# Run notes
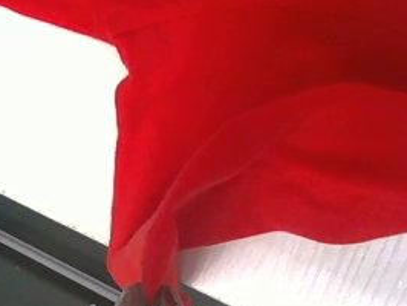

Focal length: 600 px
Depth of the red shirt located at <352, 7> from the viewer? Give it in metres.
roughly 0.207m

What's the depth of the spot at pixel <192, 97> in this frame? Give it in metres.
roughly 0.234m

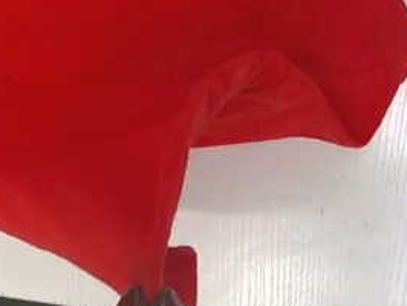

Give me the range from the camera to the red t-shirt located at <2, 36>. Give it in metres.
roughly 0.408m

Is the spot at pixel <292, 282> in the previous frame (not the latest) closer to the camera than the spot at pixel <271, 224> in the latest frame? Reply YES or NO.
YES

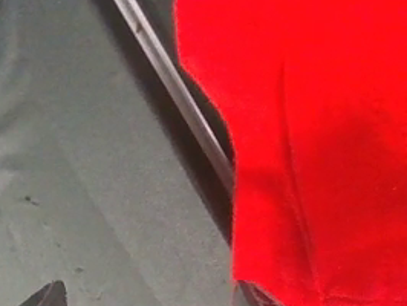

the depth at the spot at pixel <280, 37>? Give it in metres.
roughly 0.139m

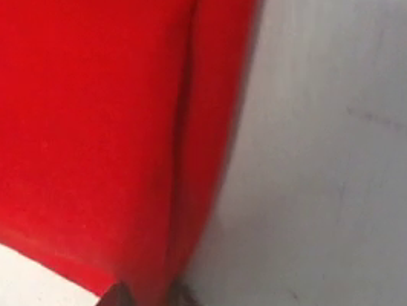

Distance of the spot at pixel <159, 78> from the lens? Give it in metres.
roughly 0.121m

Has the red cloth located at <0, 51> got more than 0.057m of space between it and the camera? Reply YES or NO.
YES

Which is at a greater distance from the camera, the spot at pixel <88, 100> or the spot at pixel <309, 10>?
the spot at pixel <88, 100>

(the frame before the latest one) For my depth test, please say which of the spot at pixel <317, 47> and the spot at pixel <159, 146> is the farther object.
the spot at pixel <159, 146>

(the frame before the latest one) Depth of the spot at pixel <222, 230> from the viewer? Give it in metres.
roughly 0.173m

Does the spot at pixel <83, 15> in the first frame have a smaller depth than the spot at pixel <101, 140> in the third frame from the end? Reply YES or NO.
YES

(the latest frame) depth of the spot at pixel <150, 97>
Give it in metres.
roughly 0.123m

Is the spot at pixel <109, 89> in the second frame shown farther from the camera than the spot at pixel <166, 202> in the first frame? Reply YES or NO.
YES

